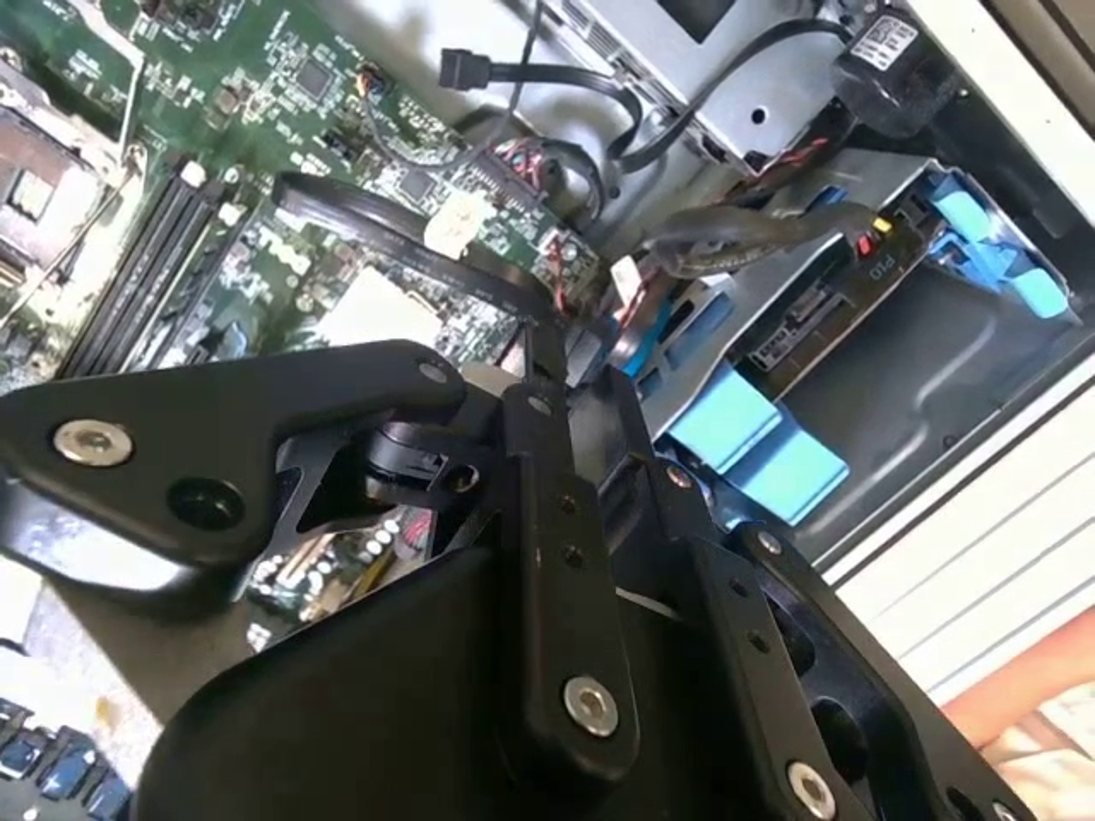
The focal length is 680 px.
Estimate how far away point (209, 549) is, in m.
0.06
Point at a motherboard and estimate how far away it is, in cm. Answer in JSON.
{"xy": [154, 115], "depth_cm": 28.9}
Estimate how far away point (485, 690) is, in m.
0.07
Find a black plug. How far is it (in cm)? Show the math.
Position in the image: (466, 69)
Edges: (440, 70), (491, 70)
Span in the image = 491 − 440 = 51 px
True span ≈ 1.9 cm
Distance = focal length × true span / span in the image = 680 × 1.9 / 51 = 25.3 cm
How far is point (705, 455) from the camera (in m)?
0.20
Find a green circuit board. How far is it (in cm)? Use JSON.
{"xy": [236, 86], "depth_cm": 28.5}
